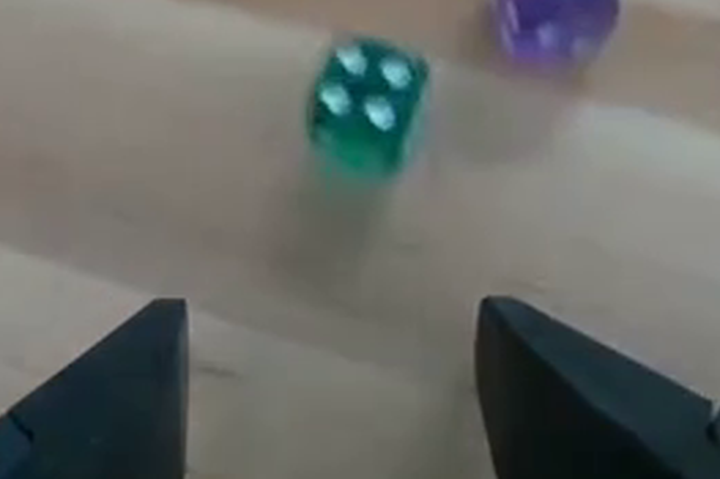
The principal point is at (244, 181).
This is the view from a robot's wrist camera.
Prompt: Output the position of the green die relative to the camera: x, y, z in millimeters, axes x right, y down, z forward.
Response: (14, -9, 118)

